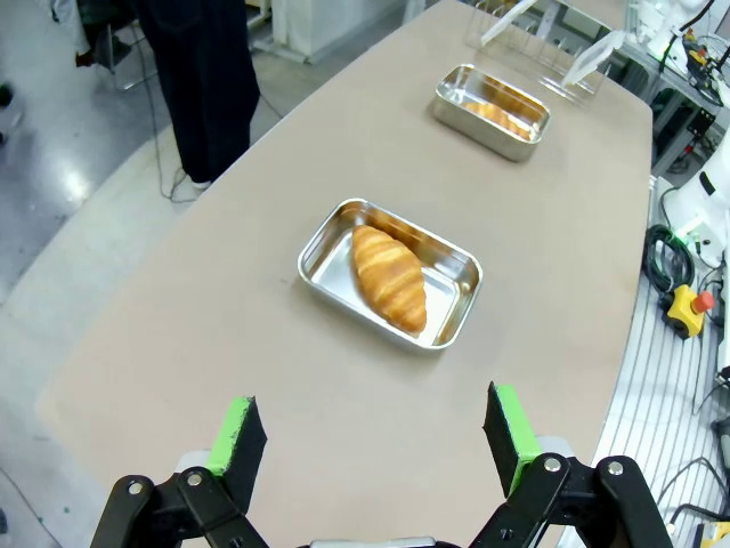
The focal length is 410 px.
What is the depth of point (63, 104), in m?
1.809
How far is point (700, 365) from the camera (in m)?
0.642
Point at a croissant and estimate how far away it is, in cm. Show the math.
Location: (389, 273)
Edge pixels: (358, 282), (422, 276)
Apparent size = sqrt((422 - 358)^2 + (282 - 276)^2) = 64 px
True size ≈ 7.1 cm
Distance from the camera = focal length * true size / apparent size = 410 * 7.1 / 64 = 45.5 cm
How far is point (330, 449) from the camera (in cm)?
39.9
